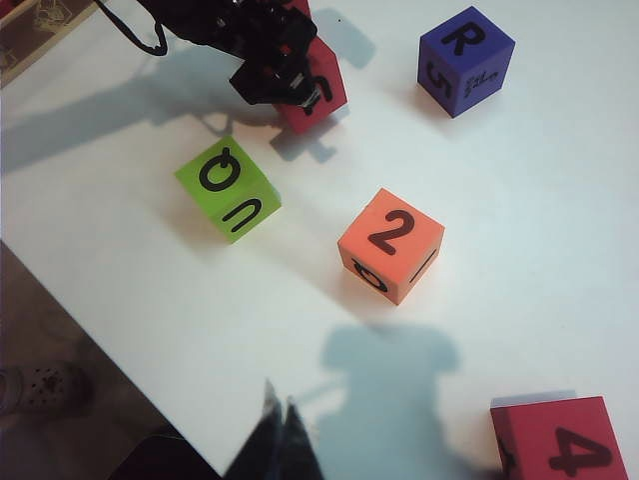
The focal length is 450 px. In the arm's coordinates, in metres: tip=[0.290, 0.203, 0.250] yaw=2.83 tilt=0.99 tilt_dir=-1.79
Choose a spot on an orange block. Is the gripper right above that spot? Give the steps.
Orange block: pixel (391, 242)
Spot straight below the gripper: (358, 440)
Error right in the image ≈ 0.027 m
Error up in the image ≈ 0.116 m
Image right, in the arm's axes = (cos(yaw), sin(yaw)) = (cos(2.83), sin(2.83)) = (-0.952, 0.307)
Image up, in the arm's axes = (-sin(yaw), cos(yaw)) = (-0.307, -0.952)
Move = error right * image right + error up * image up = 0.027 * (-0.952, 0.307) + 0.116 * (-0.307, -0.952) = (-0.061, -0.102) m
Target = tip + move = (0.290, 0.203) + (-0.061, -0.102) = (0.229, 0.101) m
Length of the move = sqrt((-0.061)^2 + (-0.102)^2) = 0.119 m
Lined up (within 0.02 m)? 0.119 >= 0.02, so no
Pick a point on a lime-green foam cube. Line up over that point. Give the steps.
Lime-green foam cube: pixel (223, 179)
Spot straight below the gripper: (358, 440)
Error right in the image ≈ -0.093 m
Error up in the image ≈ 0.170 m
Image right, in the arm's axes = (cos(yaw), sin(yaw)) = (cos(2.83), sin(2.83)) = (-0.952, 0.307)
Image up, in the arm's axes = (-sin(yaw), cos(yaw)) = (-0.307, -0.952)
Move = error right * image right + error up * image up = -0.093 * (-0.952, 0.307) + 0.170 * (-0.307, -0.952) = (0.036, -0.190) m
Target = tip + move = (0.290, 0.203) + (0.036, -0.190) = (0.326, 0.013) m
Length of the move = sqrt(0.036^2 + (-0.190)^2) = 0.193 m
Lined up to begin with (within 0.02 m)? 0.193 >= 0.02, so no
